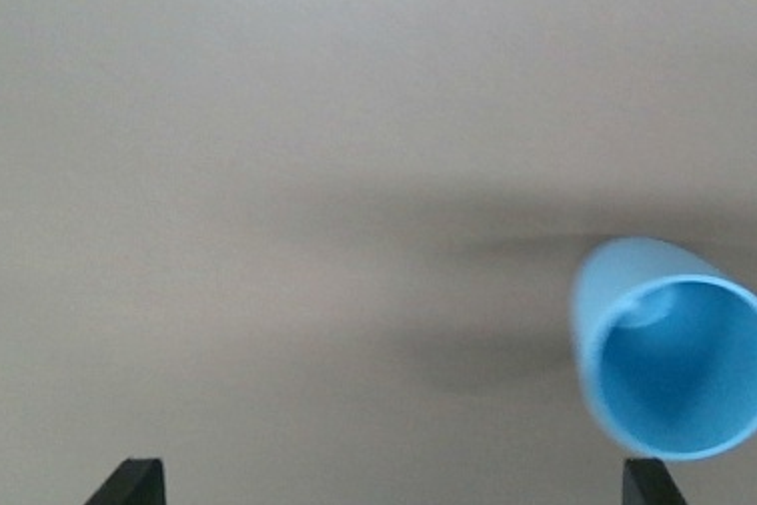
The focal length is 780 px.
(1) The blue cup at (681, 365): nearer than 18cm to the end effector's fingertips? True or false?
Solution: false
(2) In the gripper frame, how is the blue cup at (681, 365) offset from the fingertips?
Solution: right: 12.1cm, then down: 4.2cm, then forward: 19.7cm
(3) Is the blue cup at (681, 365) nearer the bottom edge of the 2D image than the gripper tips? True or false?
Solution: false
